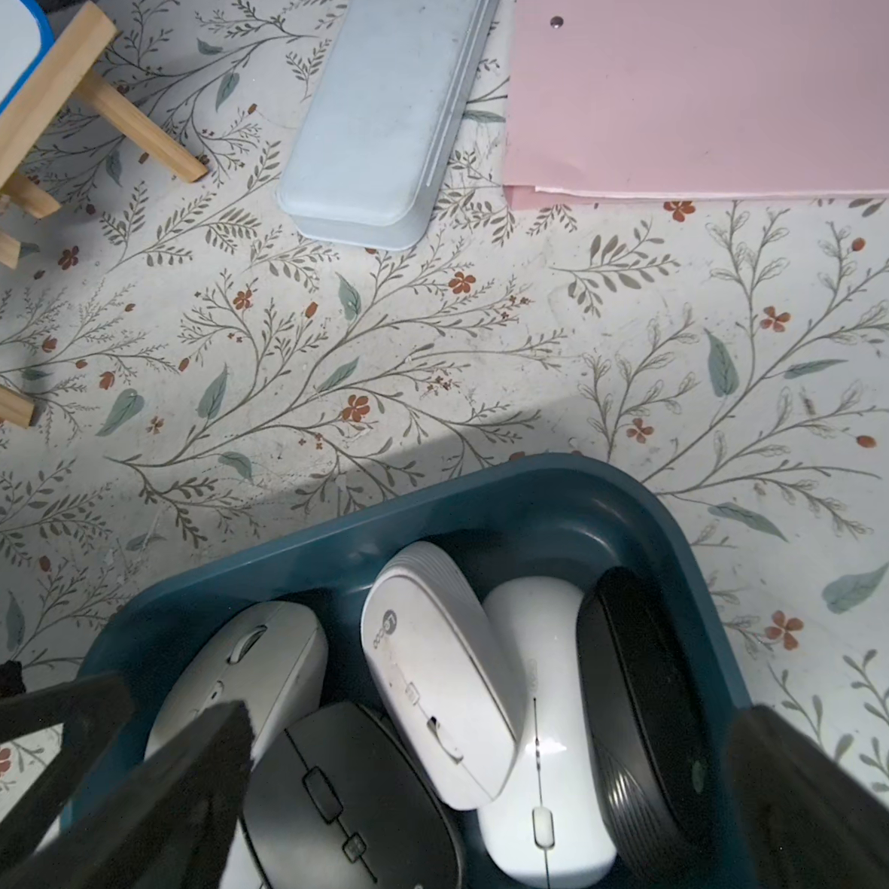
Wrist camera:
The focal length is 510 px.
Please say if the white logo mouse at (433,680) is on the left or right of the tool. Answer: left
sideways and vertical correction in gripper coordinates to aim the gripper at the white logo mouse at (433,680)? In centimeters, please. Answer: left by 2.2 cm, down by 6.4 cm
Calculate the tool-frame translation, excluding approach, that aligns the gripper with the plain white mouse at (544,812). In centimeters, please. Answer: right by 1.8 cm, down by 10.5 cm
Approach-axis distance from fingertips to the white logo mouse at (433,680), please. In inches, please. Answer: 2.5 in
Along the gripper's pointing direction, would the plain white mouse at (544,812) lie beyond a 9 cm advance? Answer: no
